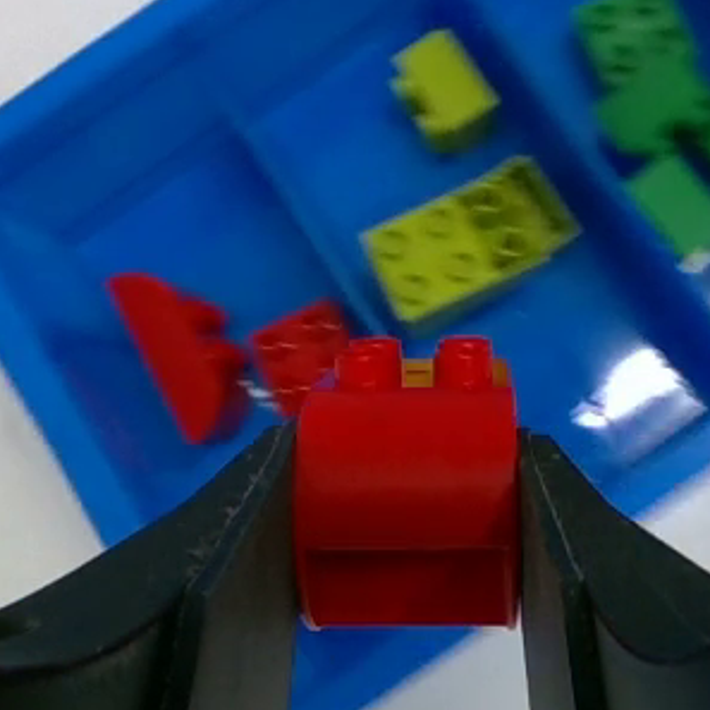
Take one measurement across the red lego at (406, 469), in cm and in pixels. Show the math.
Physical size ≈ 4.1 cm
Edge pixels: (406, 359), (406, 625)
Size in pixels = 625 - 359 = 266 px
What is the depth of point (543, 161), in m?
0.321
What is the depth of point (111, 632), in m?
0.071
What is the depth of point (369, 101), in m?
0.343
